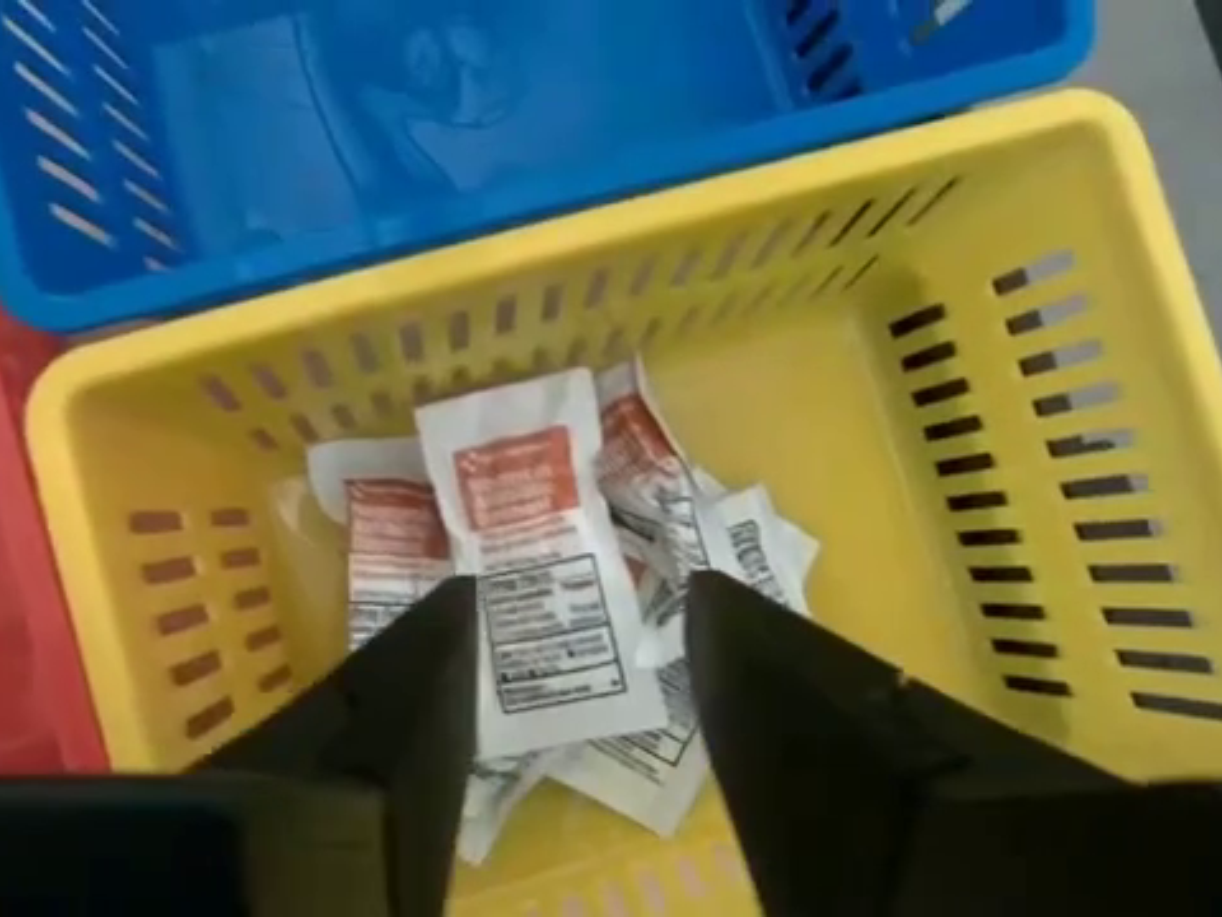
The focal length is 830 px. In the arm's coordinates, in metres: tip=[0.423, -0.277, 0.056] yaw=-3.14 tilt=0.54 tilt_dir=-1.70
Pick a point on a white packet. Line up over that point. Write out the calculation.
White packet: at (510, 436)
Going straight down, the gripper lands at: (547, 602)
Error right in the image: about -0.007 m
Error up in the image: about 0.028 m
Image right, in the arm's axes = (cos(yaw), sin(yaw)) = (cos(-3.14), sin(-3.14)) = (-1.000, -0.002)
Image up, in the arm's axes = (-sin(yaw), cos(yaw)) = (0.002, -1.000)
Move = error right * image right + error up * image up = -0.007 * (-1.000, -0.002) + 0.028 * (0.002, -1.000) = (0.007, -0.028) m
New position = tip + move = (0.423, -0.277) + (0.007, -0.028) = (0.430, -0.305) m
Distance to move = sqrt(0.007^2 + (-0.028)^2) = 0.029 m
Lined up to begin with (within 0.02 m)? 0.029 >= 0.02, so no
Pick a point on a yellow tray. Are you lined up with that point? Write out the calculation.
Yellow tray: at (899, 301)
Going straight down, the gripper lands at: (547, 602)
Error right in the image: about 0.067 m
Error up in the image: about 0.056 m
Image right, in the arm's axes = (cos(yaw), sin(yaw)) = (cos(-3.14), sin(-3.14)) = (-1.000, -0.002)
Image up, in the arm's axes = (-sin(yaw), cos(yaw)) = (0.002, -1.000)
Move = error right * image right + error up * image up = 0.067 * (-1.000, -0.002) + 0.056 * (0.002, -1.000) = (-0.067, -0.056) m
New position = tip + move = (0.423, -0.277) + (-0.067, -0.056) = (0.356, -0.333) m
Distance to move = sqrt((-0.067)^2 + (-0.056)^2) = 0.087 m
Lined up (within 0.02 m)? 0.087 >= 0.02, so no
